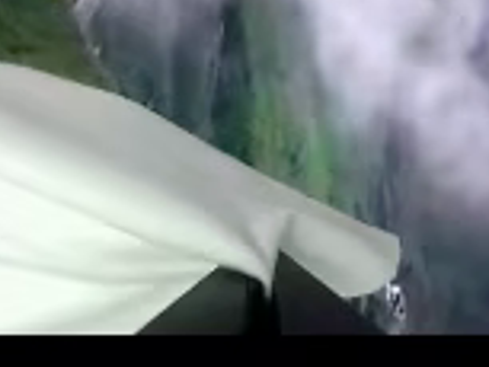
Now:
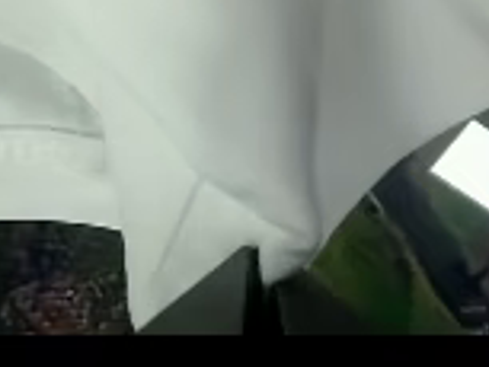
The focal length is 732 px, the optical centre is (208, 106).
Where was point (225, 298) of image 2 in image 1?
on the gripper
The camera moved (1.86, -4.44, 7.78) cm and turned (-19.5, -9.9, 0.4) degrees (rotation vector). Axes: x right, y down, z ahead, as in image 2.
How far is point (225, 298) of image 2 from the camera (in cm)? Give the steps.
In image 1: it moves with the camera, so can't triangulate
Depth by eye ≈ 12.9 cm
